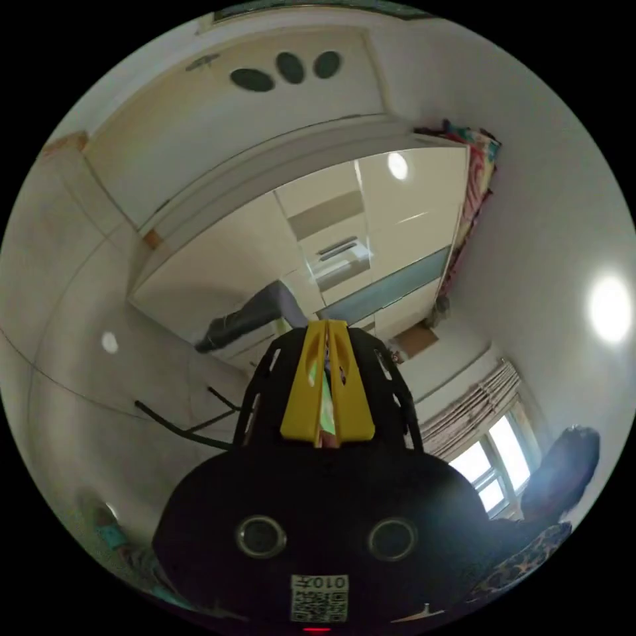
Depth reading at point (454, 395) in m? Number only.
2.28

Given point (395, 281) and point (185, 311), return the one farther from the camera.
point (395, 281)

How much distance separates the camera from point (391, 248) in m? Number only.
1.32

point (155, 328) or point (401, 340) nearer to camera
point (155, 328)

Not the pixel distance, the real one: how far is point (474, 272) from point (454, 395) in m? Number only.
1.91

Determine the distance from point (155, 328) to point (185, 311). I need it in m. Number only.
0.34

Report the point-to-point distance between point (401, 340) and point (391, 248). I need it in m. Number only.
2.11

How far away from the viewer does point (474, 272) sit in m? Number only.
2.22

